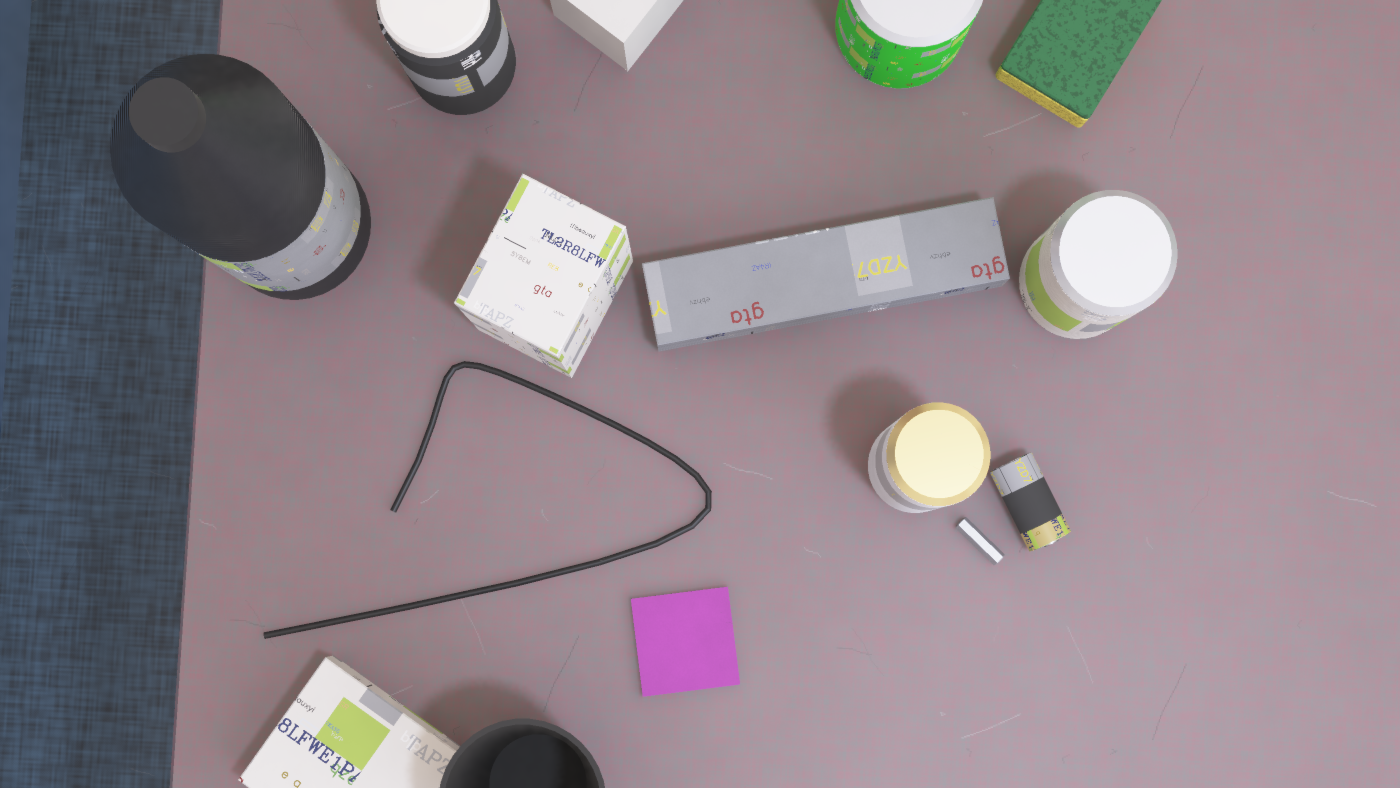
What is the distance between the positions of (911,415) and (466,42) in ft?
0.97

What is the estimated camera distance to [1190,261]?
1.27 m

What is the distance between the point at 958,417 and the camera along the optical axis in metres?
1.13

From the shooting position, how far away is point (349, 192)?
1.19 metres

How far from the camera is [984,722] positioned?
124.8 cm

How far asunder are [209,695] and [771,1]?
509 mm

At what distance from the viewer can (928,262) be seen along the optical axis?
123.3 centimetres

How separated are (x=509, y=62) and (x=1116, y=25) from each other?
13.45 inches

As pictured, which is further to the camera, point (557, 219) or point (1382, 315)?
point (1382, 315)

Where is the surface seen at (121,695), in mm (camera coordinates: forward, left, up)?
(1890, 493, -257)

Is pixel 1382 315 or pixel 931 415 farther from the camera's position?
pixel 1382 315

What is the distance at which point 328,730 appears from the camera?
121.8cm

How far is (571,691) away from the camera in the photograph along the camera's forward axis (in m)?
1.25

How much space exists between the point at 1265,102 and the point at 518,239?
0.45 meters

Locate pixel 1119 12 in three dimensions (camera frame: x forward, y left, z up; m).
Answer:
(1.250, -0.236, 0.215)

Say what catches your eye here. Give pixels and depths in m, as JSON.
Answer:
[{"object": "can", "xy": [929, 458], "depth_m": 1.126}]

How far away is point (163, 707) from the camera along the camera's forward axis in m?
1.89
